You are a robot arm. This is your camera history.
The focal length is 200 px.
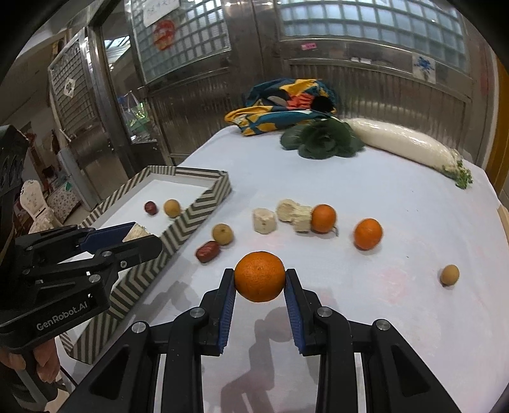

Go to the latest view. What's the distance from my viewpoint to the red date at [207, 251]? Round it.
21 centimeters.
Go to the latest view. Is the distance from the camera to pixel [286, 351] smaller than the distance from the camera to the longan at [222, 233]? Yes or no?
Yes.
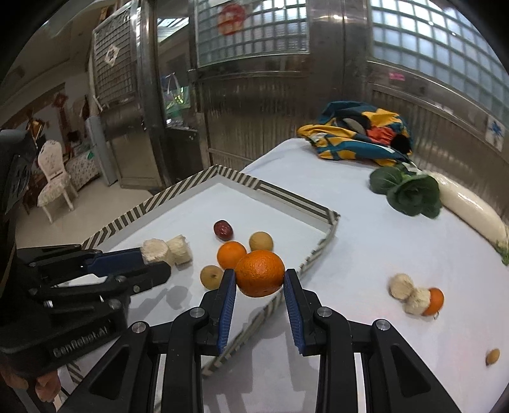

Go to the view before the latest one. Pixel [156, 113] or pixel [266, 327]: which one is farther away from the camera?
Pixel [156, 113].
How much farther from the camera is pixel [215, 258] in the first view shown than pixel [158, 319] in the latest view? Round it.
6 centimeters.
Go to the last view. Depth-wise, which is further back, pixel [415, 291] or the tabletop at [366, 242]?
The tabletop at [366, 242].
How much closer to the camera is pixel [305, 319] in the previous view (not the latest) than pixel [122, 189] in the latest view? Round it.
188 centimeters.
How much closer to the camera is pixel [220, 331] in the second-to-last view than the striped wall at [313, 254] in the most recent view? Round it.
11 centimeters.
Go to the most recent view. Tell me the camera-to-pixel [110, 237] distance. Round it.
22 centimeters.
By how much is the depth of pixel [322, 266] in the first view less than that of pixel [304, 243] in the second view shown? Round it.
4 centimeters.
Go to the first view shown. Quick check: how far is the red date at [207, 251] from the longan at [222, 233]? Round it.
3 centimeters.
